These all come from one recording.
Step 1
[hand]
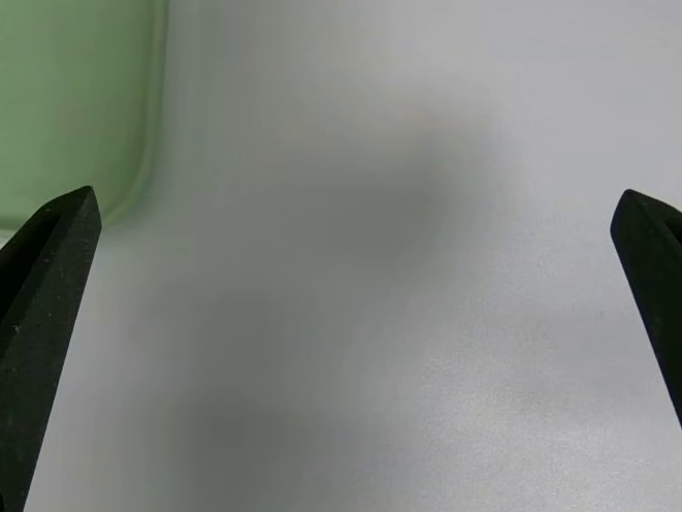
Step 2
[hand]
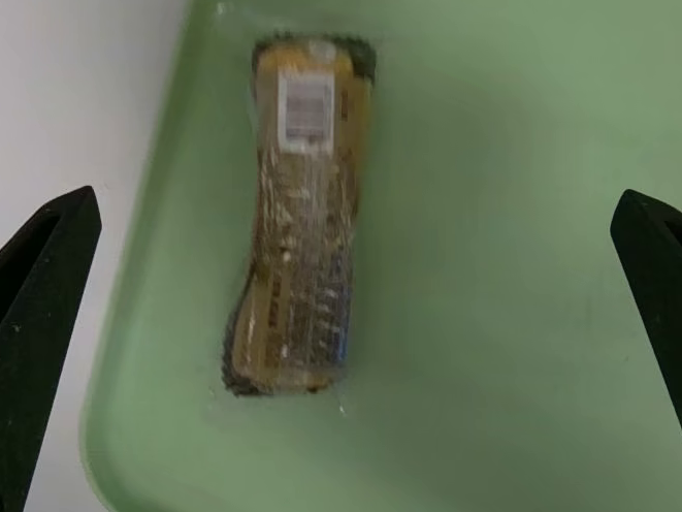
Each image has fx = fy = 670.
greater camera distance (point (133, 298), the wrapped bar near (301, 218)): Point (133, 298).
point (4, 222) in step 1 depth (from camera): 24.0 centimeters.
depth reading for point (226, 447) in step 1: 23.7 centimeters.
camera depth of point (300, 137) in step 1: 23.3 centimeters.
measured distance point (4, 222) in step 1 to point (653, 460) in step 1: 24.1 centimeters.
